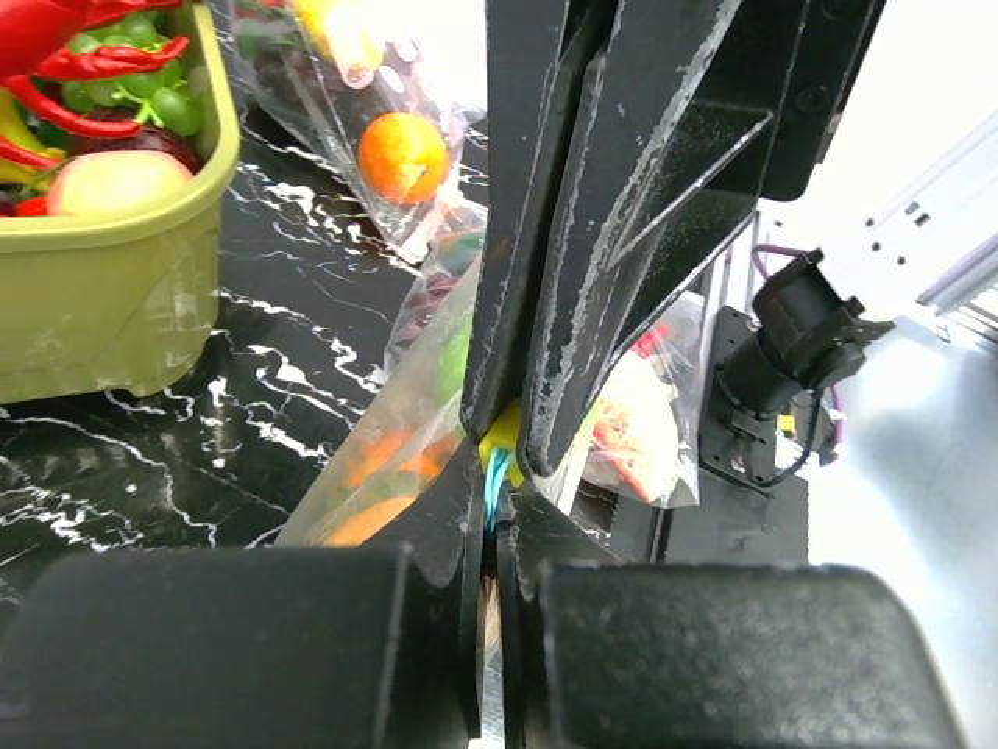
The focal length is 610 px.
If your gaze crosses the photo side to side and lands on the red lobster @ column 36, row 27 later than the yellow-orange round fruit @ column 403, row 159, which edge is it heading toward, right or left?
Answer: left
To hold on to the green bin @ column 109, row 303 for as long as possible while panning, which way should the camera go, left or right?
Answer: left
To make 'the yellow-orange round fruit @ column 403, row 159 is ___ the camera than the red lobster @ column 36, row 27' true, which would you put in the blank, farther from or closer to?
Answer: farther from
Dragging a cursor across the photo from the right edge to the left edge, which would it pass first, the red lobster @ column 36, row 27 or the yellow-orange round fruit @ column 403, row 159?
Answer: the yellow-orange round fruit
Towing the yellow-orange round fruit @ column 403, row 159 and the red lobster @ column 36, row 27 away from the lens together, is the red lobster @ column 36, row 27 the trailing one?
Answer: yes
